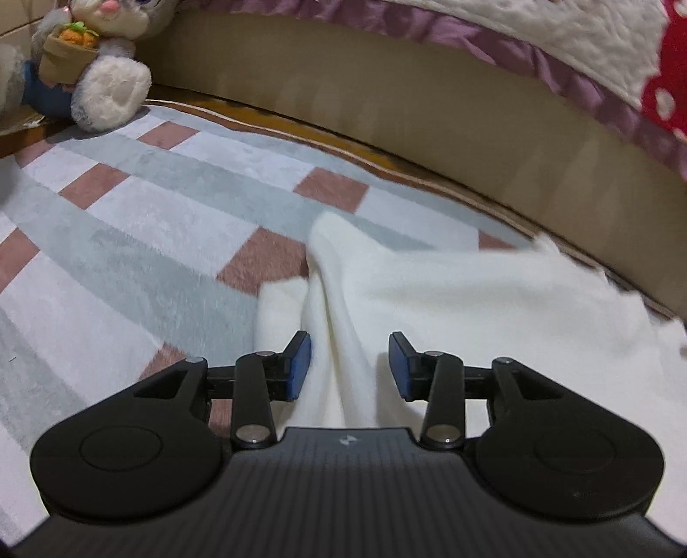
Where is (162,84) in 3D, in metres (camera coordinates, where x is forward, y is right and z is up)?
(0.485, -0.362, 0.383)

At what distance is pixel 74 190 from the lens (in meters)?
0.258

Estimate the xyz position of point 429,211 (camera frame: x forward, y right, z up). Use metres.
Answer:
(0.358, 0.098, 0.077)

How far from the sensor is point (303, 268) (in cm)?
26.0

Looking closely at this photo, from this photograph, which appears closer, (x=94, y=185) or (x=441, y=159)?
(x=94, y=185)

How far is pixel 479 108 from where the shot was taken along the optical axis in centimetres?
34.2

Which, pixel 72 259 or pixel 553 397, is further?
pixel 72 259

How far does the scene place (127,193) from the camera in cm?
27.2

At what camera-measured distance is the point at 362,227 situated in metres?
0.309

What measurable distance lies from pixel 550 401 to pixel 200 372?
0.316 feet

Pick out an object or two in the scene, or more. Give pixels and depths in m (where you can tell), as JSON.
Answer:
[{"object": "white fleece garment", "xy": [450, 299]}, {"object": "purple-frilled quilt", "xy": [538, 43], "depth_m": 0.240}, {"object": "stuffed rabbit", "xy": [94, 52]}, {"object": "rug", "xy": [138, 221], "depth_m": 0.253}]

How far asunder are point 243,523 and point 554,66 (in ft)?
1.427

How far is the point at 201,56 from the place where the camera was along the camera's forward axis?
423 mm

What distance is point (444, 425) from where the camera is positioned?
6.5 centimetres

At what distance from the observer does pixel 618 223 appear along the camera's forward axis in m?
0.342

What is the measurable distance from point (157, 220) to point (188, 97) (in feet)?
1.119

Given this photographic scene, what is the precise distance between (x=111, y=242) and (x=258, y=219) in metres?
0.139
